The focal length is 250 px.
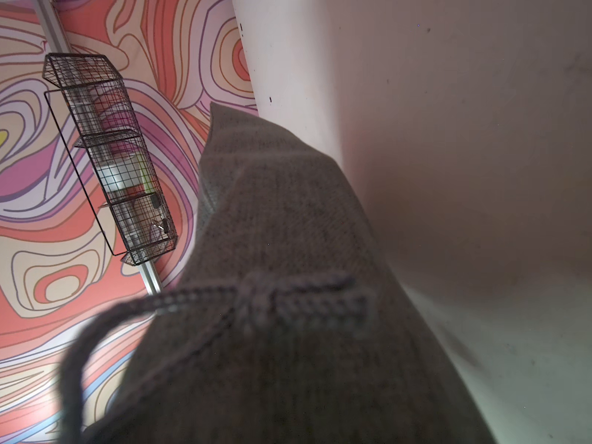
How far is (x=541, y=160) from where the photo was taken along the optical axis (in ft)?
0.30

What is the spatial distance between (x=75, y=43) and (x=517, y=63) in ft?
2.57

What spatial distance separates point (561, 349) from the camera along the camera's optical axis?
0.342 feet

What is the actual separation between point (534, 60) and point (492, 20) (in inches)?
0.87

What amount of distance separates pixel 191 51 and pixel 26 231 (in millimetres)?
555

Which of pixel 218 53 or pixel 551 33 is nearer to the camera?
pixel 551 33

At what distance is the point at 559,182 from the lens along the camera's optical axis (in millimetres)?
89

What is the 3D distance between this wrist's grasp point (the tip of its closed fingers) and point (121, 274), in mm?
709

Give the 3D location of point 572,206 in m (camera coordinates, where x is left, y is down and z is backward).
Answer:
(-0.095, -0.005, -0.087)

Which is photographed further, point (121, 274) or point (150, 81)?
point (121, 274)

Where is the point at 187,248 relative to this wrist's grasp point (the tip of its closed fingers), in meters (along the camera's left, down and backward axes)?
(0.297, 0.018, -0.579)

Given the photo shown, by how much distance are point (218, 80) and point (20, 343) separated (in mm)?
786

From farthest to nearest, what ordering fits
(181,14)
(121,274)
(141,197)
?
(121,274)
(181,14)
(141,197)

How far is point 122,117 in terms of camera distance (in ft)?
1.81

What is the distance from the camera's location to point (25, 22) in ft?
1.66

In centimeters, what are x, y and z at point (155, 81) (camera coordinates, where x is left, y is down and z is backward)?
(33.5, -31.4, -58.6)

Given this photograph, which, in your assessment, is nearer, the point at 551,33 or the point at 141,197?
the point at 551,33

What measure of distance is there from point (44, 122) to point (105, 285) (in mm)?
377

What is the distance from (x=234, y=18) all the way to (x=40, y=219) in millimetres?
643

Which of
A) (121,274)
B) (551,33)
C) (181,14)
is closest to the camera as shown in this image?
(551,33)

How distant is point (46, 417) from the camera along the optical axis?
0.65 m

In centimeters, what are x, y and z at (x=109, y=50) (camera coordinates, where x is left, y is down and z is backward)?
(42.3, -36.3, -55.2)

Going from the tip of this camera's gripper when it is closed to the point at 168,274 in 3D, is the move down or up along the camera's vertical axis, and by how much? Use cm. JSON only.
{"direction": "down", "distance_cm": 8.5}

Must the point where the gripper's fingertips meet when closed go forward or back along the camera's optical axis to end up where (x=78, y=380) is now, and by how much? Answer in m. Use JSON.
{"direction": "back", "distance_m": 0.044}

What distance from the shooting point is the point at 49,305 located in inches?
23.86

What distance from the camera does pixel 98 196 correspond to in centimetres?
58.3

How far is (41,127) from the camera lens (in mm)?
541
